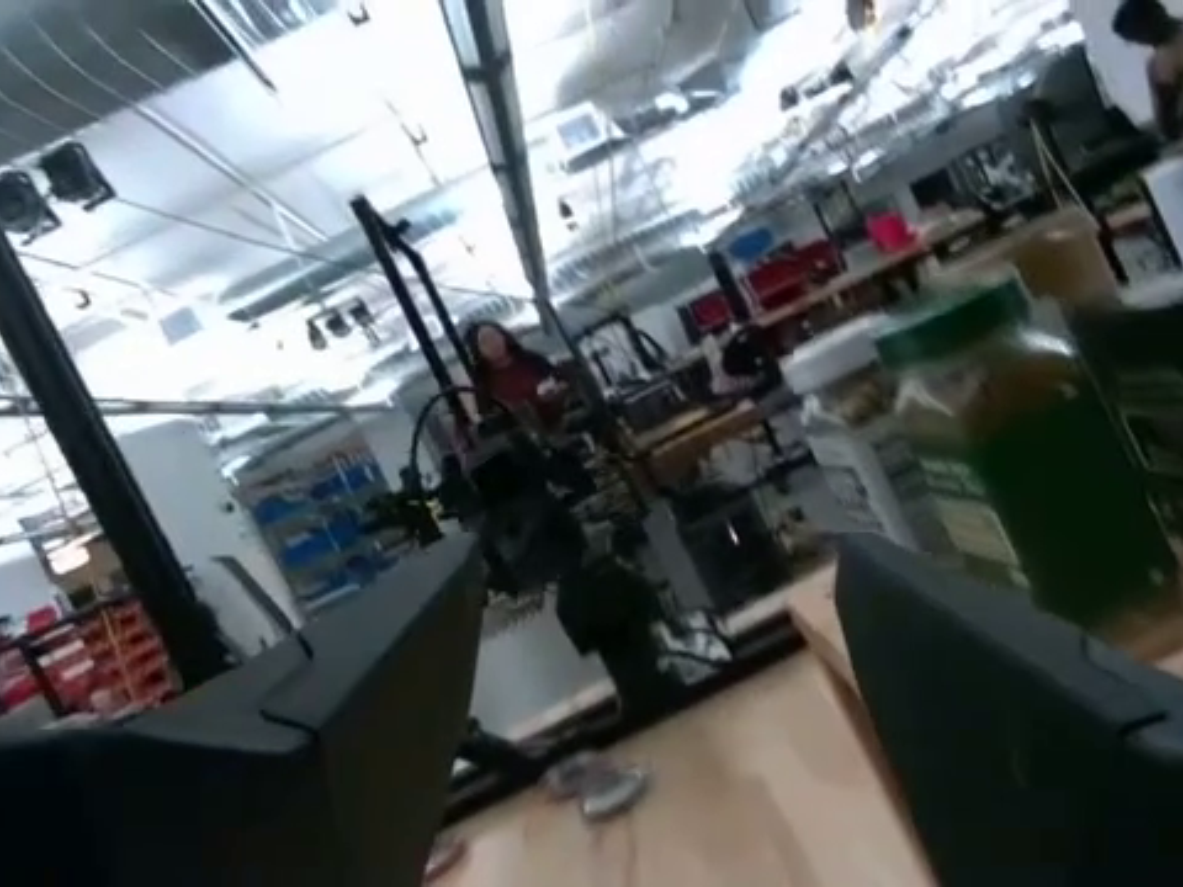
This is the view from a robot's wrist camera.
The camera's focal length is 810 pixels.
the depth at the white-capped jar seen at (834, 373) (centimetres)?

29.1

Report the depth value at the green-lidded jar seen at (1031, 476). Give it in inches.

8.7

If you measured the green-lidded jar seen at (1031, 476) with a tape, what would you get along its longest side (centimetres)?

10.1

